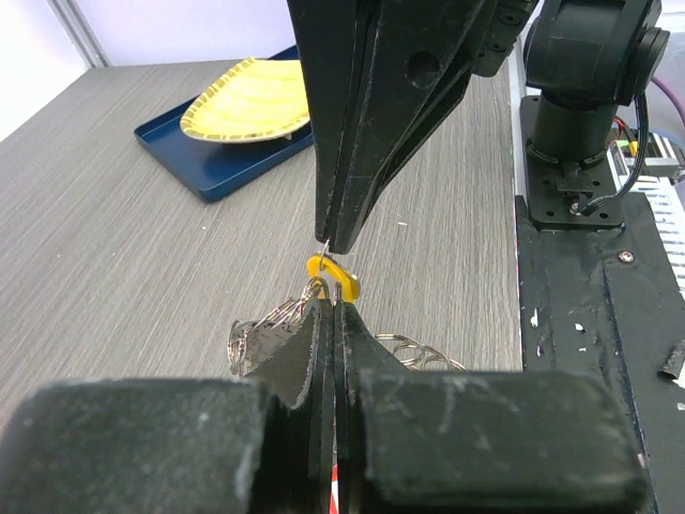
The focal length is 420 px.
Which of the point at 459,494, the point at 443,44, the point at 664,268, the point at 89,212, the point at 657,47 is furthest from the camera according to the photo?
the point at 89,212

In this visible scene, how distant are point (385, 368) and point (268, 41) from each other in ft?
2.37

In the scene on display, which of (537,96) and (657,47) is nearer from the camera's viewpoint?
(657,47)

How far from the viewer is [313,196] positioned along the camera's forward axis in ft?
1.37

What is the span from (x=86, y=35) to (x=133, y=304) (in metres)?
0.64

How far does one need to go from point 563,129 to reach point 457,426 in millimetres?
386

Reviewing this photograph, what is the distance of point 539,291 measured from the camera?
0.31 m

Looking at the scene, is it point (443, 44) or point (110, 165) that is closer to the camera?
point (443, 44)

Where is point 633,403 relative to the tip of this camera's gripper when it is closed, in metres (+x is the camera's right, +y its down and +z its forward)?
(0.176, 0.067, 0.098)

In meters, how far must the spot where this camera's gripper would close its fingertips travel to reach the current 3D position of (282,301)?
0.20

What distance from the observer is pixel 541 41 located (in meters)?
0.30

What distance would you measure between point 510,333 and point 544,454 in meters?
0.28

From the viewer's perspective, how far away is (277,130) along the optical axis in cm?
44.0

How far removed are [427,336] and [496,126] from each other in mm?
269

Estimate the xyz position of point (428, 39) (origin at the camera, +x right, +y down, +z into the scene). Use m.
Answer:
(0.019, -0.049, 0.093)

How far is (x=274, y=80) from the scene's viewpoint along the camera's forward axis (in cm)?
55.6

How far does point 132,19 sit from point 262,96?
358mm

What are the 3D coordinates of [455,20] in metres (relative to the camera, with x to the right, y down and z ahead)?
(0.024, -0.050, 0.088)

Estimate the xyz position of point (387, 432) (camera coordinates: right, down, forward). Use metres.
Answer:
(0.003, 0.013, 0.032)

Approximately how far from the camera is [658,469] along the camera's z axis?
22.3 cm

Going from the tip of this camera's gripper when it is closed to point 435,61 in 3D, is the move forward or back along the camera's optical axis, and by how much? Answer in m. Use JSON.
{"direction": "back", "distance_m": 0.052}

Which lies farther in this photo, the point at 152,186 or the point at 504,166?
the point at 152,186

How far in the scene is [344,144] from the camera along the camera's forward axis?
0.12 m

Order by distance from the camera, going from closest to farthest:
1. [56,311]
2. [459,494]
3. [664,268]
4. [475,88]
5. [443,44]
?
[459,494] < [443,44] < [664,268] < [56,311] < [475,88]

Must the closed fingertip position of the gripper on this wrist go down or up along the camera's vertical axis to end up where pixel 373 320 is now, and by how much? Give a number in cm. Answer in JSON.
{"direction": "down", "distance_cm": 2.8}

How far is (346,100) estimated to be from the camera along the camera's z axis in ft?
0.38

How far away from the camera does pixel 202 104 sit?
1.676 ft
